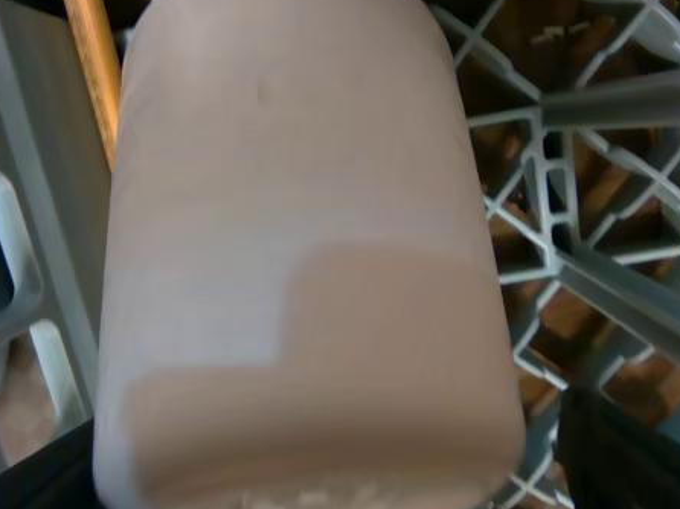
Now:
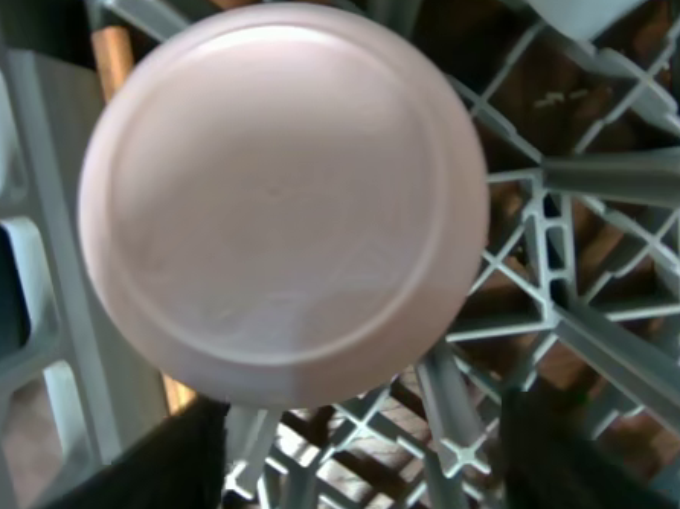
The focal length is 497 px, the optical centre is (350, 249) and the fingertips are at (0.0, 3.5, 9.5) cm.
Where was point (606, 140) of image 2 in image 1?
[607, 73]
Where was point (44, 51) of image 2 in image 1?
out of view
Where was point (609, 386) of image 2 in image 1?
[616, 330]
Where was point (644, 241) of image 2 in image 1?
[649, 179]
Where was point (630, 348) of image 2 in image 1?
[638, 288]
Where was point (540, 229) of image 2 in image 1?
[540, 171]
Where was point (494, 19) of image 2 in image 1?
out of view
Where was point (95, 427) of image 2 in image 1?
[84, 381]
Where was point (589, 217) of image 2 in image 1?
[592, 158]
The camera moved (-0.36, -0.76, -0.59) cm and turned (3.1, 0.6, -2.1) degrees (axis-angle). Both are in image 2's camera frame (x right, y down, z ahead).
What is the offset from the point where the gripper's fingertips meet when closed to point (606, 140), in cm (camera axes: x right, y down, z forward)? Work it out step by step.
Same point in image 1: (607, 73)
Lens distortion: small
With the camera's turn undone = (607, 73) rotated by (-3.1, -0.6, 2.1) degrees = (602, 113)
Parallax in y = 113 − 140 = -27 px
Pixels from centre = 113 − 249 = -136 px
Depth = (focal length × move down − pixels from centre × move ahead) ÷ parallax = (497 × (-0.76) − (-136) × (-0.59)) ÷ (-27) = (-377.72 − 80.24) ÷ (-27) = -457.96 ÷ (-27) = 17.0 cm
Right of the camera = (x − centre x) × depth ÷ focal length = (606 − 350) × 17.0 ÷ 497 = 8.8 cm
Down from the camera = (y − centre y) × depth ÷ focal length = (140 − 249) × 17.0 ÷ 497 = -3.7 cm
Offset = (right, down, depth) − fingertips = (8.8, -3.7, 17.0) − (0.0, 3.5, 9.5) = (8.8, -7.2, 7.5) cm
Is that point where the fingertips would close? no
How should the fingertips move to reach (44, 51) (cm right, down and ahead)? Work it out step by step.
Same point in image 1: out of view, so can't triangulate
Estimated depth ≈ 14.5 cm
Right of the camera ≈ -9.1 cm
Down from the camera ≈ -5.9 cm
Offset = (right, down, depth) − fingertips = (-9.1, -5.9, 14.5) − (0.0, 3.5, 9.5) = (-9.1, -9.4, 5.0) cm
Is that point where the fingertips would close? no
